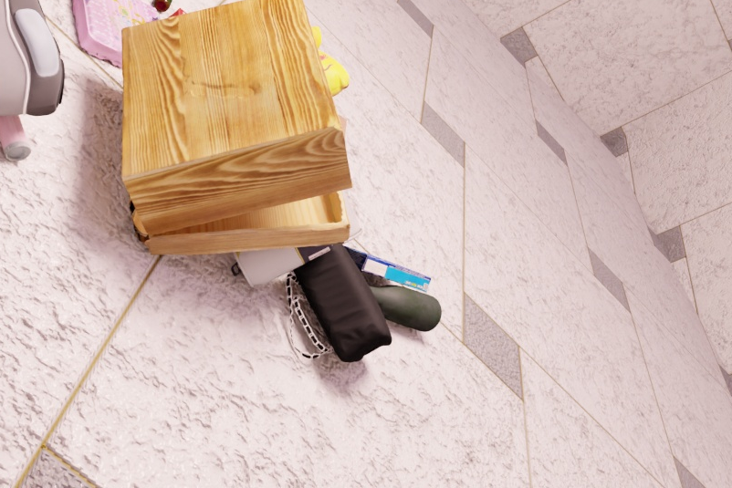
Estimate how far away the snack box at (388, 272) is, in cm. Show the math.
Endpoints: (345, 248), (430, 281)
Real size: about 13.2 cm
Size in pixels = sqrt((430 - 345)^2 + (281 - 248)^2) = 91 px
Focal length: about 840 px
Distance = focal length * real size / size in pixels = 840 * 13.2 / 91 = 121.8 cm
